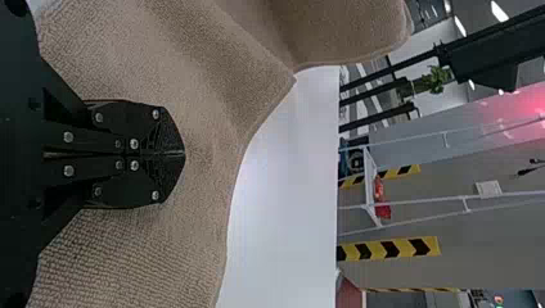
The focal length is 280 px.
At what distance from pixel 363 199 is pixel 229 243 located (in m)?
2.193

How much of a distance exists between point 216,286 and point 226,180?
0.279ft

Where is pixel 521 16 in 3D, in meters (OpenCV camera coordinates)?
(1.410, -0.790, 1.601)

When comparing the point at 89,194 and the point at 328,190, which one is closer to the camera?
the point at 89,194

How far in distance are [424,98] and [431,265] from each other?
950.6cm

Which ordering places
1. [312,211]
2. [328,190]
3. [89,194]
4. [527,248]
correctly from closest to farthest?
1. [89,194]
2. [312,211]
3. [328,190]
4. [527,248]

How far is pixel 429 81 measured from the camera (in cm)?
974.0

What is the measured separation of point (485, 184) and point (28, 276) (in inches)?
89.21

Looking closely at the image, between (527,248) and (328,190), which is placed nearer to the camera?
(328,190)

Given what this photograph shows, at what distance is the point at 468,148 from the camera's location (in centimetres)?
206.8

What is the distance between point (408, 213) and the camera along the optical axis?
6.557 ft

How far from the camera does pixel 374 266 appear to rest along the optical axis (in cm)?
213.8

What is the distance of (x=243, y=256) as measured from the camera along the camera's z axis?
0.789 feet

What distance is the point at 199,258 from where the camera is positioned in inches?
7.96

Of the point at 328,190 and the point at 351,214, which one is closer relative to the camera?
the point at 328,190

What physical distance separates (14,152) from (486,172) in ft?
7.714

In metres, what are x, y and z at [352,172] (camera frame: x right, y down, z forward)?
(0.689, 0.180, 2.526)

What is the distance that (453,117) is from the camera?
2319 millimetres

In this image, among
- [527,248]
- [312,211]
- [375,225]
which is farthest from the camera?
[375,225]

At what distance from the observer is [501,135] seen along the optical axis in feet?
6.461

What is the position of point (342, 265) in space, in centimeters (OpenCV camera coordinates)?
(52.3, 89.4, 221.1)

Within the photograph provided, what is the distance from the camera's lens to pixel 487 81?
176.7cm

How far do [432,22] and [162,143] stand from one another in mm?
11796
